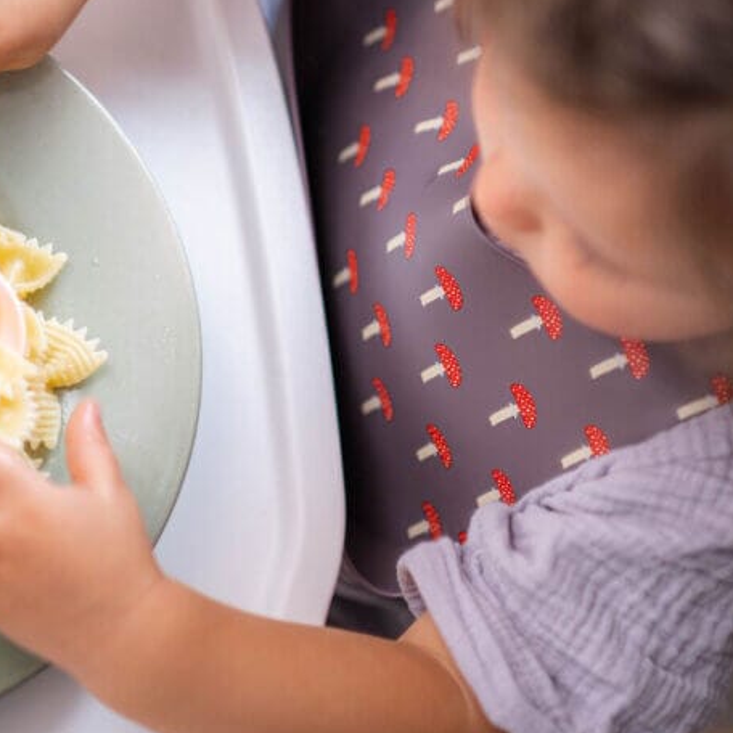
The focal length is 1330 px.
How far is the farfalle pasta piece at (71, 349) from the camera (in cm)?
61.8
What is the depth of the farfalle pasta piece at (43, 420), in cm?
61.7
